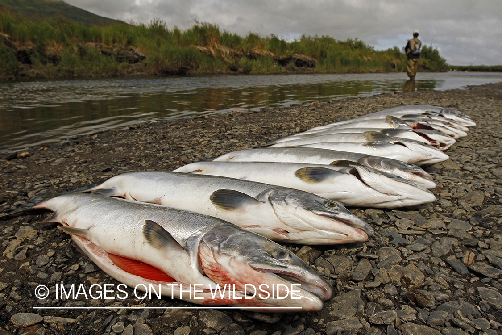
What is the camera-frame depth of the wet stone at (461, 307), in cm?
42.5
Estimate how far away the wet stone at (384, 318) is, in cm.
41.8
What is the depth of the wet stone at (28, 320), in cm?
43.9
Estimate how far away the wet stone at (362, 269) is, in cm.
50.0
